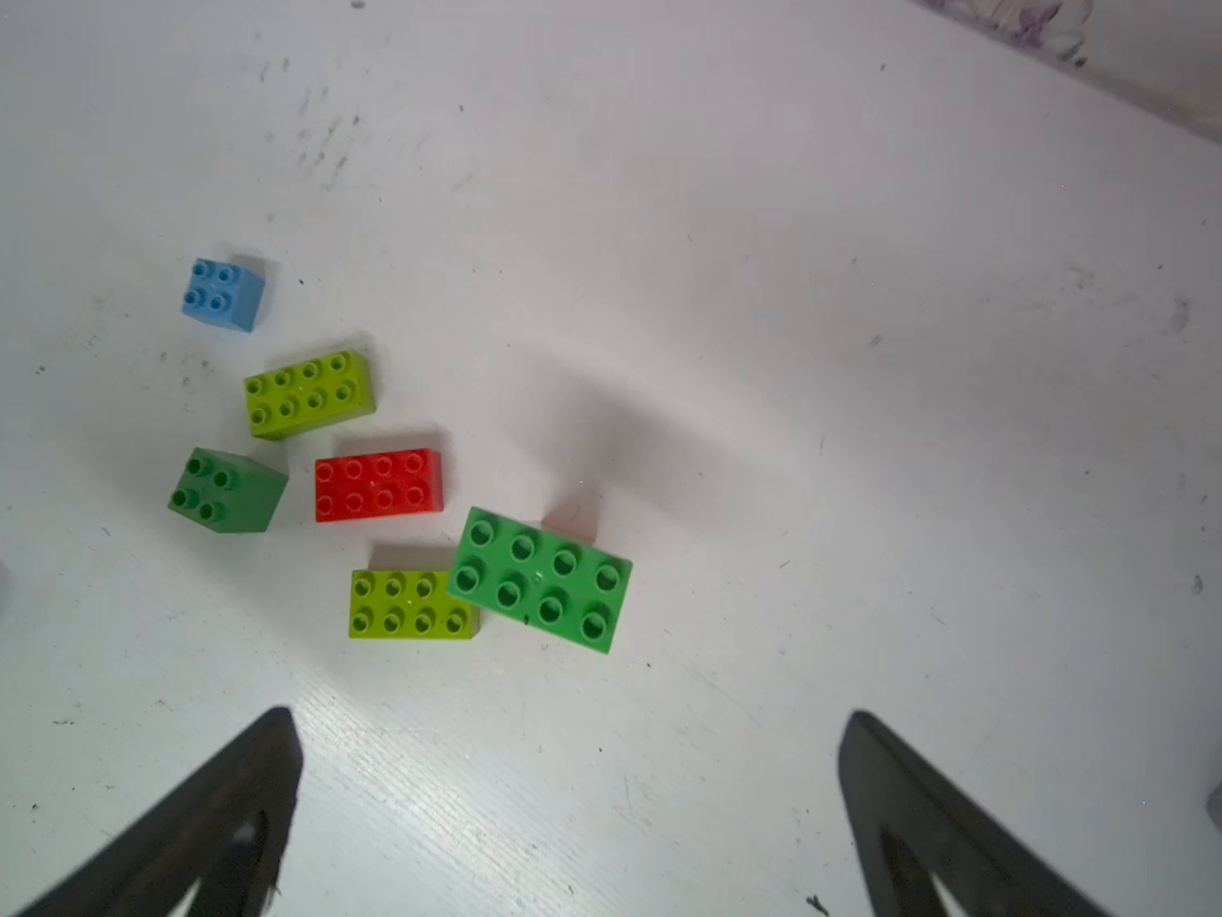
Work out how long the wide green brick at <552, 582> is. Answer: The longest measurement of the wide green brick at <552, 582> is around 6.3 centimeters.
